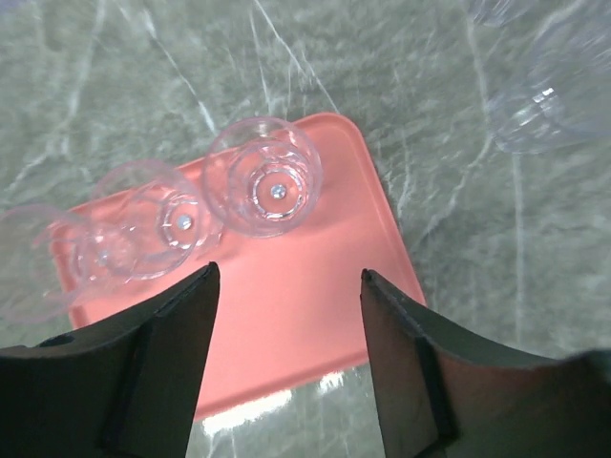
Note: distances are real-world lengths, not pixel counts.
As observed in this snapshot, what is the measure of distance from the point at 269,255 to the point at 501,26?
30.1cm

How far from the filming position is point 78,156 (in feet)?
1.184

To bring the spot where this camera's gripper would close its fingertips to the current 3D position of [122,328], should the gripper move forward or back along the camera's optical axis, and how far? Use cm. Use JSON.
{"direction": "back", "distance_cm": 6.5}

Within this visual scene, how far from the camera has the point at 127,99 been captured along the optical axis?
0.360 metres

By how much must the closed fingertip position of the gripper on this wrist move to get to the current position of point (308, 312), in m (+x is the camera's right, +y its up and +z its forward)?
(0.010, -0.056, 0.190)

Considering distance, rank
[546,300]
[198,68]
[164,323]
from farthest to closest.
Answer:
1. [198,68]
2. [546,300]
3. [164,323]

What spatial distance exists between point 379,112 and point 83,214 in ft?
0.970

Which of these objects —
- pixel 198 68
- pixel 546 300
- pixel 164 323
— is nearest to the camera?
pixel 164 323

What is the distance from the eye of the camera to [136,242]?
13.82 inches

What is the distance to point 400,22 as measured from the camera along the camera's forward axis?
0.347 m

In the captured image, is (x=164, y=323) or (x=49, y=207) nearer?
(x=164, y=323)

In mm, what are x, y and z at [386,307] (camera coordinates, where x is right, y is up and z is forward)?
(23, -22, 105)

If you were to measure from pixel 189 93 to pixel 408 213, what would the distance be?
9.27 inches

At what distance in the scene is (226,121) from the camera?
1.160 feet

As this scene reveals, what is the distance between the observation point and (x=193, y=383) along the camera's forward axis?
12.0 centimetres

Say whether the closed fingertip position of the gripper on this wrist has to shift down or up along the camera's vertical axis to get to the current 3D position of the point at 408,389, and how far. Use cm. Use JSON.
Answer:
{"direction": "down", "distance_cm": 1.8}

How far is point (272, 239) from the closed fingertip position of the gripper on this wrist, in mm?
196

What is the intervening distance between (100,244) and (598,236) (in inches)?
17.95

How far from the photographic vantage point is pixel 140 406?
8.2 cm

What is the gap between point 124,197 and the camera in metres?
0.353

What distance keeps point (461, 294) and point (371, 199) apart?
0.384 feet

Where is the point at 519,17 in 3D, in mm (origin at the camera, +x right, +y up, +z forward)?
(199, 197, 341)

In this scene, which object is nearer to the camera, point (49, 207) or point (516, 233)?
point (516, 233)

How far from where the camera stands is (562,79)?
0.336 metres

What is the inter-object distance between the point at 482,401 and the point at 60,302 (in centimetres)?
40.3

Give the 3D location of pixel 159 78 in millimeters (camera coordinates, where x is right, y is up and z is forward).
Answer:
(-140, 148, 359)

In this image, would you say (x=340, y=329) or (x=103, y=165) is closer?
(x=340, y=329)
